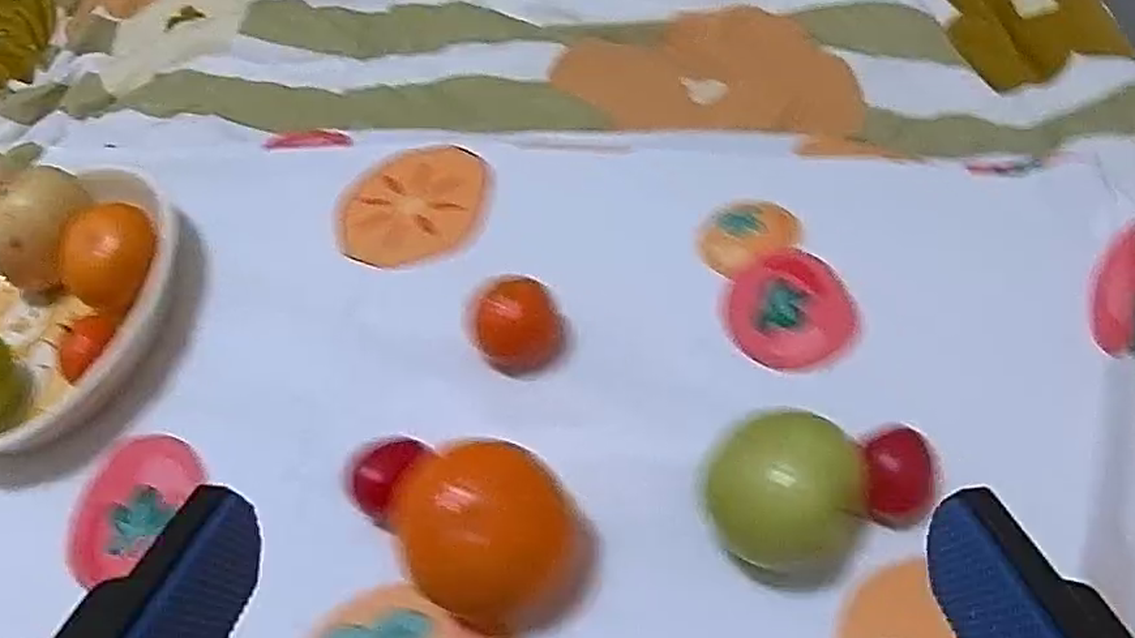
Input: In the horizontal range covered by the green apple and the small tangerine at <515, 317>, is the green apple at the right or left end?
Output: right
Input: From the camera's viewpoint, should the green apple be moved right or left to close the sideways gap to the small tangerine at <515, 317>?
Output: left
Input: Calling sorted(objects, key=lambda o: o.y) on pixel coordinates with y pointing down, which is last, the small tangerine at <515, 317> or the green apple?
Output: the green apple
